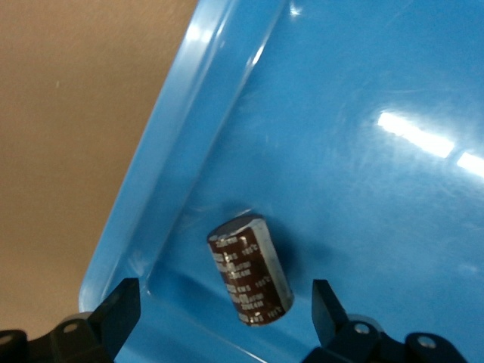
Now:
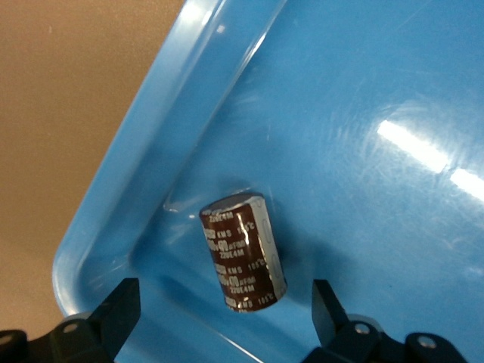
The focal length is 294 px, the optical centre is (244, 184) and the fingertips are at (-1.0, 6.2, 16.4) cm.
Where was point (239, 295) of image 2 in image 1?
[250, 311]
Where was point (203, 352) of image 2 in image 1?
out of view
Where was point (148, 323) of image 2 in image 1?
[168, 340]
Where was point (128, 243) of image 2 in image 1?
[145, 270]
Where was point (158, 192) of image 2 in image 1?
[168, 219]
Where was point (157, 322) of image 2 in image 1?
[175, 338]
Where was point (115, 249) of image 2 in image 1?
[133, 276]
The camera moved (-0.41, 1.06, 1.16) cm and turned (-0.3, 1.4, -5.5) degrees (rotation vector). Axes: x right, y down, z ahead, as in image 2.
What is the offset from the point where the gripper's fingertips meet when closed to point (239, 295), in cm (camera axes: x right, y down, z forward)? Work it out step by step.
Match in image 1: (250, 311)
Lens distortion: small
Corrected for the turn = (250, 311) rotated by (0.3, -1.4, 5.5) degrees = (231, 309)
Disparity in y = 309 − 295 = 14 px
Pixels from centre = 309 − 184 = 125 px
Depth = (focal length × move down − pixels from centre × move ahead) / disparity = (294 × 1.06 − 125 × 1.16) / 14 = (311.64 − 145) / 14 = 166.64 / 14 = 11.9 cm
Right of the camera = (x − centre x) × depth / focal length = (239 − 244) × 11.9 / 294 = -0.2 cm
Down from the camera = (y − centre y) × depth / focal length = (295 − 184) × 11.9 / 294 = 4.5 cm
From the fingertips = (right, down, depth) − fingertips = (-0.2, 4.5, 11.9) − (-1.0, 6.2, 16.4) = (0.8, -1.7, -4.5) cm
If I closed now, would that point be between the fingertips? no
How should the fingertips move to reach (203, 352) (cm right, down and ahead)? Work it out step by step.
Match in image 1: out of view, so can't triangulate
Depth ≈ 15.3 cm
Right of the camera = (x − centre x) × depth / focal length = (203 − 244) × 15.3 / 294 = -2.1 cm
Down from the camera = (y − centre y) × depth / focal length = (352 − 184) × 15.3 / 294 = 8.7 cm
From the fingertips = (right, down, depth) − fingertips = (-2.1, 8.7, 15.3) − (-1.0, 6.2, 16.4) = (-1.1, 2.5, -1.1) cm
If I closed now, would that point be between the fingertips? no
